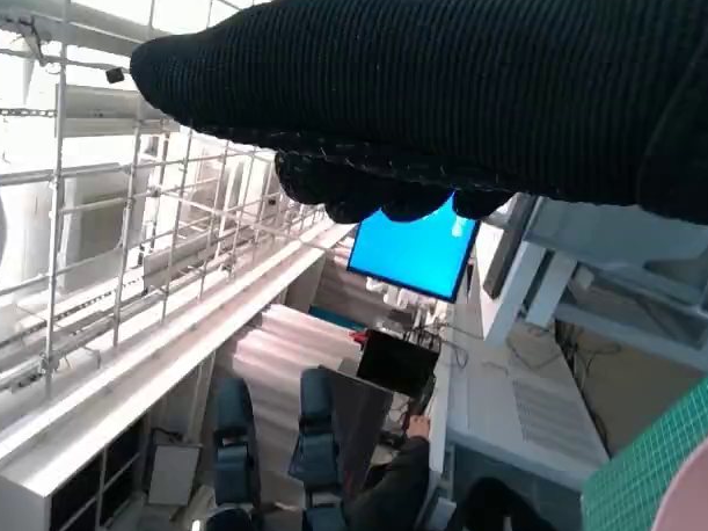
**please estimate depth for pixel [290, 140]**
70 mm

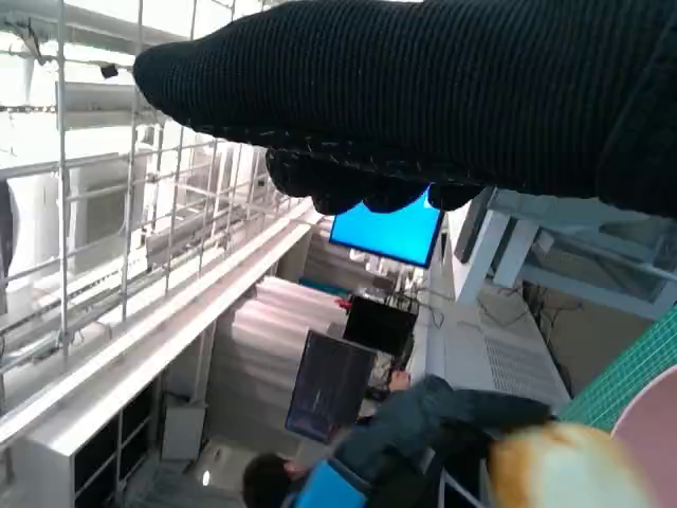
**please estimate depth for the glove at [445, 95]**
61 mm

